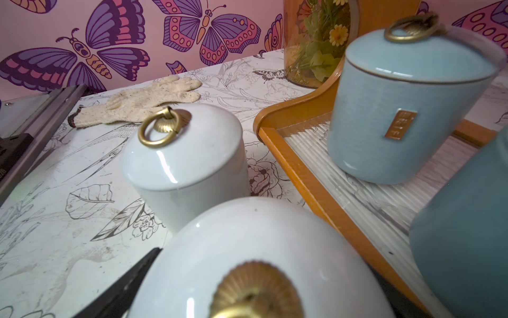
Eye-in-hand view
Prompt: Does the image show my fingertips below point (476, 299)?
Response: no

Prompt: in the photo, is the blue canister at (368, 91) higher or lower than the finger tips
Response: higher

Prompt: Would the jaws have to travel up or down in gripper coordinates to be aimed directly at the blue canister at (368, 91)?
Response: up

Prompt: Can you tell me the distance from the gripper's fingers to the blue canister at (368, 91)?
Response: 11.9 centimeters

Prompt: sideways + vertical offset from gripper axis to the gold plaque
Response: 9.3 centimeters to the right and 5.5 centimeters up

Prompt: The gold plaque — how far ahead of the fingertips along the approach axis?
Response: 4.5 centimeters

